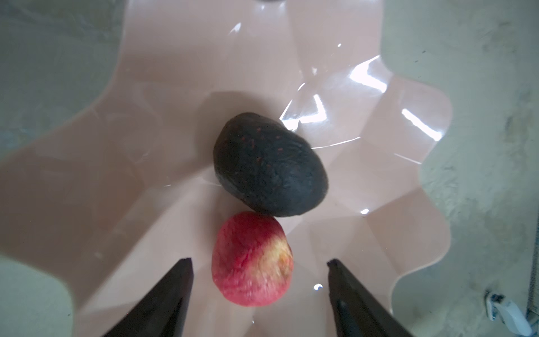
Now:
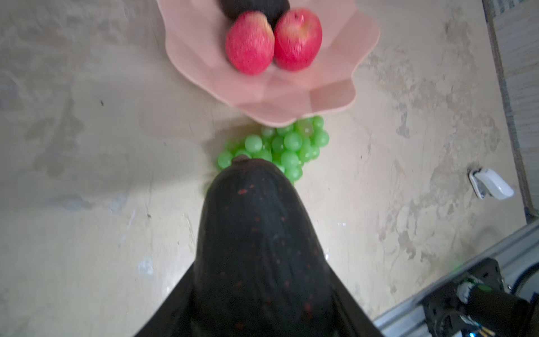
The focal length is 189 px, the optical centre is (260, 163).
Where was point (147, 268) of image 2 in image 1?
out of view
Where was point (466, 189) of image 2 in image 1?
[479, 313]
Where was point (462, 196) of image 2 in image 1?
[473, 321]
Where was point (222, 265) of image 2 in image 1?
moved
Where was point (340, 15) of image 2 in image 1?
[392, 171]
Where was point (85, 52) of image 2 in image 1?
out of view
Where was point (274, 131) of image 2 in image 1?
out of view
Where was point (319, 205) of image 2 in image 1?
out of view
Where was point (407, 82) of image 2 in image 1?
[448, 205]
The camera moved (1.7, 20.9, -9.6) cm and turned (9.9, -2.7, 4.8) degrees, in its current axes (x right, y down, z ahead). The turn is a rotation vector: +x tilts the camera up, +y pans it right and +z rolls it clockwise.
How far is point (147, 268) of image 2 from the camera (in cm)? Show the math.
Same point in image 1: out of view, so can't triangulate
Depth by eye: about 19.9 cm
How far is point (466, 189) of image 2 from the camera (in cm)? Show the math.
Same point in image 1: (479, 313)
Lens distortion: small, but non-square pixels can throw off triangulation
Depth by eye: about 35.6 cm
